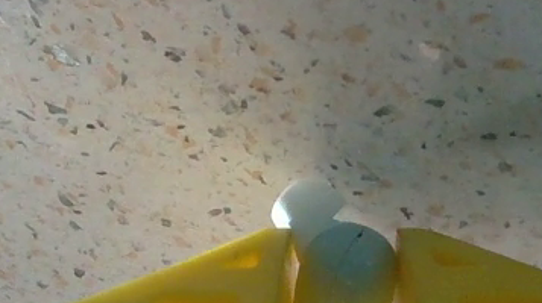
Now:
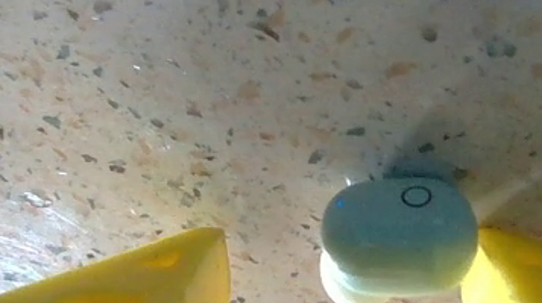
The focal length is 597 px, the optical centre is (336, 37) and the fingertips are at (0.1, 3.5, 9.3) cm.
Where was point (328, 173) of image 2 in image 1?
[386, 129]
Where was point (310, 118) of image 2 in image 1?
[400, 77]
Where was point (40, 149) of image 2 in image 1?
[97, 9]
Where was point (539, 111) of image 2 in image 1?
out of view
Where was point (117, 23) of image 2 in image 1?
out of view
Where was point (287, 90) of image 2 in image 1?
[395, 45]
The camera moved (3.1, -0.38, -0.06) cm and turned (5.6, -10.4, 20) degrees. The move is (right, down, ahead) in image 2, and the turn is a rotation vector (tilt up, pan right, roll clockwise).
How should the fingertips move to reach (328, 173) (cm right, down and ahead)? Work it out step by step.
In image 1: (386, 129)
Lens distortion: small
Corrected for the turn = (386, 129) rotated by (-5.6, 10.4, -20) degrees = (539, 150)
Parallax in x = 539 - 328 = 211 px
Pixels from centre = 539 - 336 = 203 px
Depth = (focal length * move right - pixels from centre * move ahead) / parallax = (597 * 3.1 - 203 * (-0.06)) / 211 = (1850.7 - (-12.18)) / 211 = 1862.88 / 211 = 8.8 cm
Right of the camera = (x - centre x) * depth / focal length = (328 - 336) * 8.8 / 597 = -0.1 cm
Down from the camera = (y - centre y) * depth / focal length = (173 - 37) * 8.8 / 597 = 2.0 cm
From the fingertips = (right, down, depth) - fingertips = (-0.1, 2.0, 8.8) - (0.1, 3.5, 9.3) = (-0.2, -1.5, -0.5) cm
Between the fingers? maybe
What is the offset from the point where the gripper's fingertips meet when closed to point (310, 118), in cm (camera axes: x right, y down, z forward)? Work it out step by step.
In image 1: (400, 77)
Lens distortion: small
Corrected for the turn = (400, 77) rotated by (-5.6, 10.4, -20) degrees = (533, 93)
Parallax in x = 533 - 310 = 223 px
Pixels from centre = 533 - 336 = 197 px
Depth = (focal length * move right - pixels from centre * move ahead) / parallax = (597 * 3.1 - 197 * (-0.06)) / 223 = (1850.7 - (-11.82)) / 223 = 1862.52 / 223 = 8.4 cm
Right of the camera = (x - centre x) * depth / focal length = (310 - 336) * 8.4 / 597 = -0.4 cm
Down from the camera = (y - centre y) * depth / focal length = (118 - 37) * 8.4 / 597 = 1.1 cm
From the fingertips = (right, down, depth) - fingertips = (-0.4, 1.1, 8.4) - (0.1, 3.5, 9.3) = (-0.5, -2.4, -0.9) cm
Between the fingers? no
